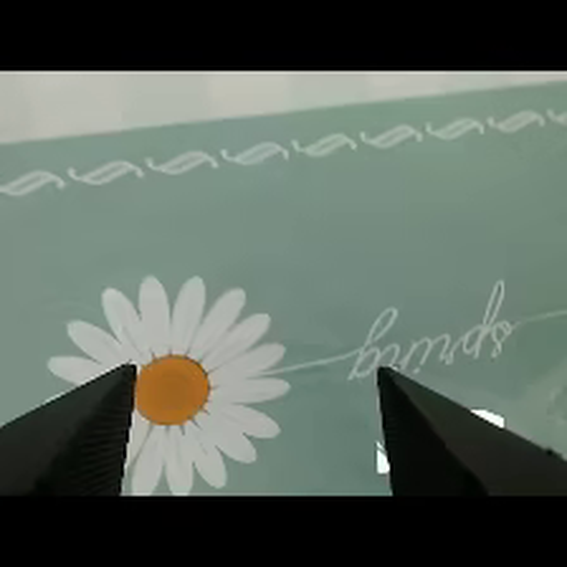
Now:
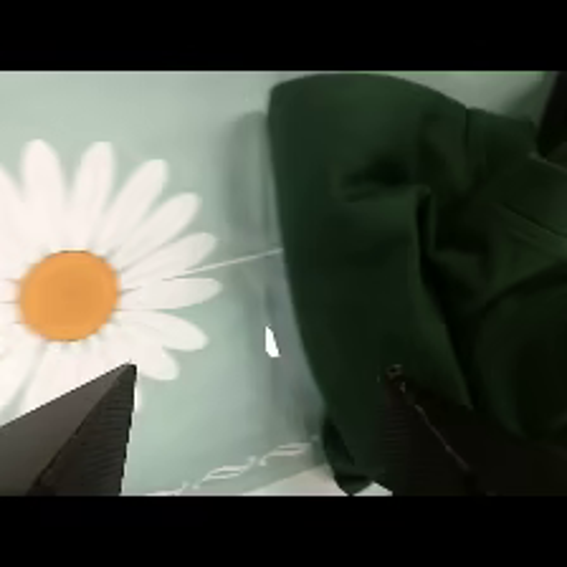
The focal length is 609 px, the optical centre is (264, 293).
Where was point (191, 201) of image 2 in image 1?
[263, 319]
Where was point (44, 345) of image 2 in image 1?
[151, 427]
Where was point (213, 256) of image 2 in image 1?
[283, 362]
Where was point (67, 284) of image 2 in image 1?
[169, 381]
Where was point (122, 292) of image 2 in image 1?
[211, 388]
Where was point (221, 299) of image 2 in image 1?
[291, 397]
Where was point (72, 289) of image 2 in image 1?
[173, 385]
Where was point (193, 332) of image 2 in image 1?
[267, 423]
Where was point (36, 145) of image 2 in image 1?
[148, 279]
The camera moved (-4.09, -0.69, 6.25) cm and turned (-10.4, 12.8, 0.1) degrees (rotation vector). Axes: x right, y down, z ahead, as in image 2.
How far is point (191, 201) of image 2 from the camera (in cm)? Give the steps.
Match in image 1: (263, 319)
Lens distortion: small
Without the rotation = (263, 319) rotated by (10.4, -12.8, -0.1) degrees = (124, 207)
Shift in x = 124 - 191 = -67 px
Pixels from centre = 124 - 264 = -140 px
Depth = (focal length * move right - pixels from centre * move ahead) / shift = (609 * (-4.09) - (-140) * 6.25) / (-67) = (-2490.81 - (-875)) / (-67) = -1615.81 / (-67) = 24.1 cm
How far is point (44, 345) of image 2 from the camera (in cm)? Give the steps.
Match in image 1: (151, 427)
Lens distortion: small
Without the rotation = (151, 427) rotated by (10.4, -12.8, -0.1) degrees = (6, 320)
Shift in x = 6 - 44 = -38 px
Pixels from centre = 6 - 264 = -258 px
Depth = (focal length * move right - pixels from centre * move ahead) / shift = (609 * (-4.09) - (-258) * 6.25) / (-38) = (-2490.81 - (-1612.5)) / (-38) = -878.31 / (-38) = 23.1 cm
